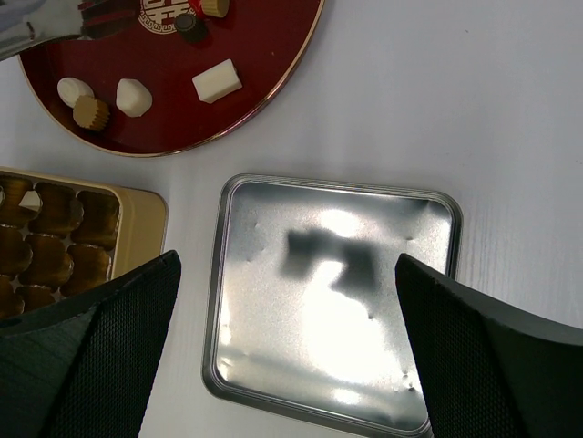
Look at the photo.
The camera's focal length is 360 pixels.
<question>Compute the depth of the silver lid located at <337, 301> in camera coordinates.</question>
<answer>It's roughly 27.9 cm from the lens.</answer>
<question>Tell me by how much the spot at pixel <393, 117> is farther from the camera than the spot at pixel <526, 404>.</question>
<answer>About 20.7 cm further away.</answer>
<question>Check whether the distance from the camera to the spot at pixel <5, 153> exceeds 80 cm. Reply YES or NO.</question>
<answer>NO</answer>
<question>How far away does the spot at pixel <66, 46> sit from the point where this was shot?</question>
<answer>Approximately 34.6 cm.</answer>
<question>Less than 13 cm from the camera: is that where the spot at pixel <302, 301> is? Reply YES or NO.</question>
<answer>NO</answer>
